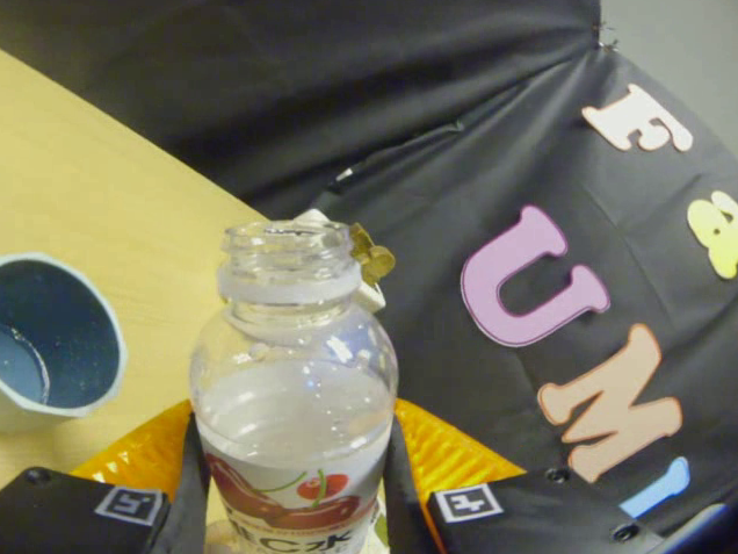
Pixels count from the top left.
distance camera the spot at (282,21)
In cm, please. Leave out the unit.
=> 62.8
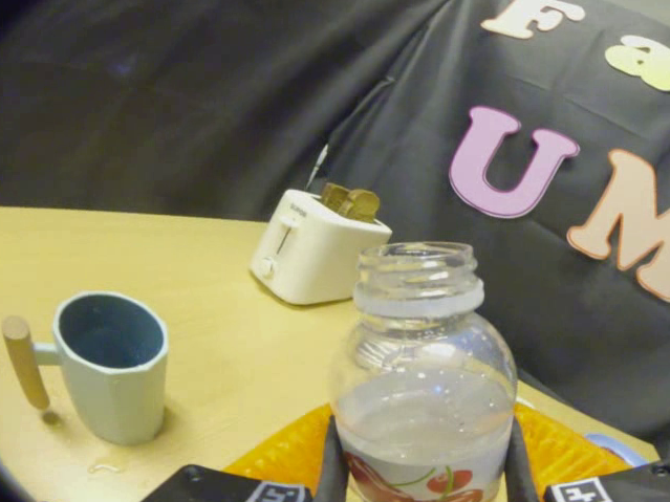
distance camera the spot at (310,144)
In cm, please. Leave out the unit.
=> 112.8
